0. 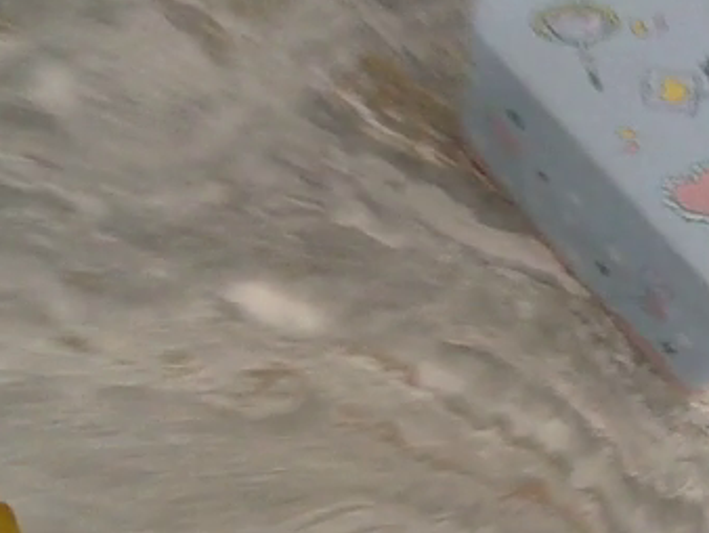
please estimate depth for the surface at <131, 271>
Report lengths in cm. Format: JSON {"result_cm": 27.3}
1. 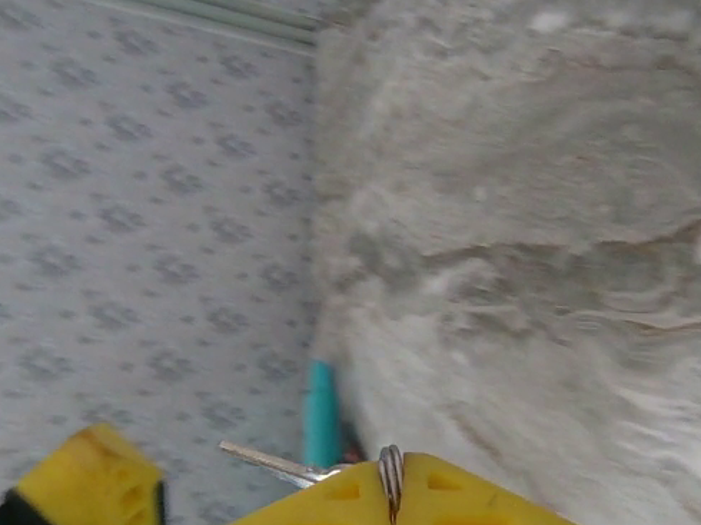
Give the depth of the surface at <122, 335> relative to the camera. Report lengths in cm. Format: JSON {"result_cm": 66.1}
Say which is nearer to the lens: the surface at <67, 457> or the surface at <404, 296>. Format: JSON {"result": "surface at <67, 457>"}
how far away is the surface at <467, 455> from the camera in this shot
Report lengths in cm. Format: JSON {"result_cm": 37.3}
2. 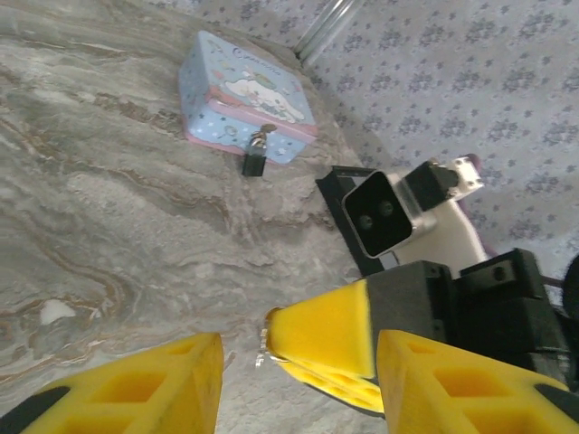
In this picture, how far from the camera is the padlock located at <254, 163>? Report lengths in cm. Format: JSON {"result_cm": 47.1}
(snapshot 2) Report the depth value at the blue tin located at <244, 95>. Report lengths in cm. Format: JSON {"result_cm": 43.5}
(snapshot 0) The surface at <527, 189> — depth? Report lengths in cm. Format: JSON {"result_cm": 25.5}
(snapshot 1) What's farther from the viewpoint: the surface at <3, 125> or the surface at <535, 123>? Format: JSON {"result": "surface at <3, 125>"}
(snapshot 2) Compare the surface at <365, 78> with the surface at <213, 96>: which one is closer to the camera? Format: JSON {"result": "surface at <213, 96>"}
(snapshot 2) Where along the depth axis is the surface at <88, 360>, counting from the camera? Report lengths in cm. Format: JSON {"result_cm": 25.8}
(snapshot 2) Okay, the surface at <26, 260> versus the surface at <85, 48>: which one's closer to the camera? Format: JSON {"result": "surface at <26, 260>"}
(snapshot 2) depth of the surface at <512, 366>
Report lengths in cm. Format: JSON {"result_cm": 6.9}
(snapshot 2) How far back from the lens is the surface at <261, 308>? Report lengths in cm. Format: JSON {"result_cm": 38.3}
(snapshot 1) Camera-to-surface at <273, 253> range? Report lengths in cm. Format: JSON {"result_cm": 74.9}
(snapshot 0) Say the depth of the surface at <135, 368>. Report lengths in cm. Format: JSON {"result_cm": 26.4}
